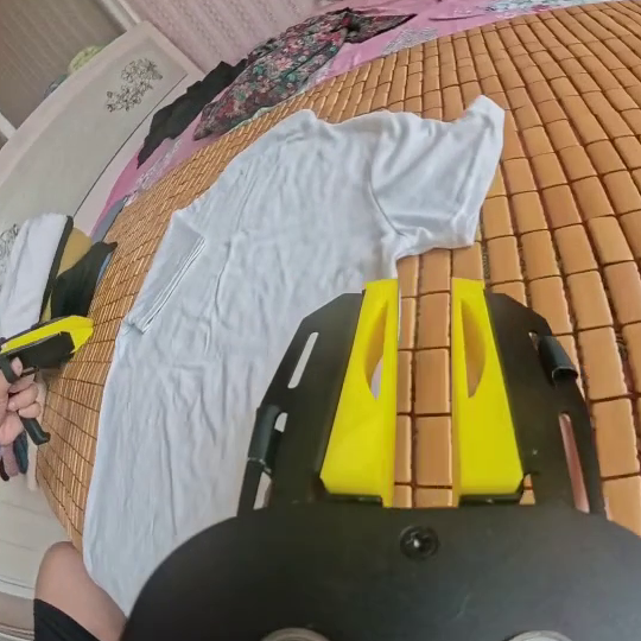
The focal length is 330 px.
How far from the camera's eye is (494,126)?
225mm

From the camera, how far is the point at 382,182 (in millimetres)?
286

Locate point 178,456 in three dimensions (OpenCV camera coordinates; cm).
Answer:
(-14.1, 12.9, 30.5)

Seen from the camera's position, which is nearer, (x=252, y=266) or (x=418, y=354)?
(x=418, y=354)

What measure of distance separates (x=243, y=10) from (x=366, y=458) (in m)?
1.964

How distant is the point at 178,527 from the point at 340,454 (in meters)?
0.292

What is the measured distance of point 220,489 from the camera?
25.6cm

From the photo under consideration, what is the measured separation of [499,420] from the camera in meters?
0.063

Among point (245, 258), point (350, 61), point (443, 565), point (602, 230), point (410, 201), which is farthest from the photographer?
point (350, 61)

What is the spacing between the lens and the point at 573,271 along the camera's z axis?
15.8 cm

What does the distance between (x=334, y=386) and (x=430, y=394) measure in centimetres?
12.4

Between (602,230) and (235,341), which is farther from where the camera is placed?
(235,341)

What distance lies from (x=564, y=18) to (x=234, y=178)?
0.569m

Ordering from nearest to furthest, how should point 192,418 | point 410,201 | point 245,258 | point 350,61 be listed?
point 410,201
point 192,418
point 245,258
point 350,61

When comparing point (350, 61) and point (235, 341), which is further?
point (350, 61)

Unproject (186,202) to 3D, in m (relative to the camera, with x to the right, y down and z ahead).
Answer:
(-0.266, -0.214, 0.607)

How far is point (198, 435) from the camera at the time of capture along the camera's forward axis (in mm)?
299

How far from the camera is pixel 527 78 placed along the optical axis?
0.804 ft

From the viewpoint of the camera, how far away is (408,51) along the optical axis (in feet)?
1.375

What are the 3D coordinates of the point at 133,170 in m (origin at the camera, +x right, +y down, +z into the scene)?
(-0.825, -0.583, 1.247)

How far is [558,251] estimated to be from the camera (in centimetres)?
17.1

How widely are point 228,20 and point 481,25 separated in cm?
158.7

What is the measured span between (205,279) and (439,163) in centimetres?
30.8
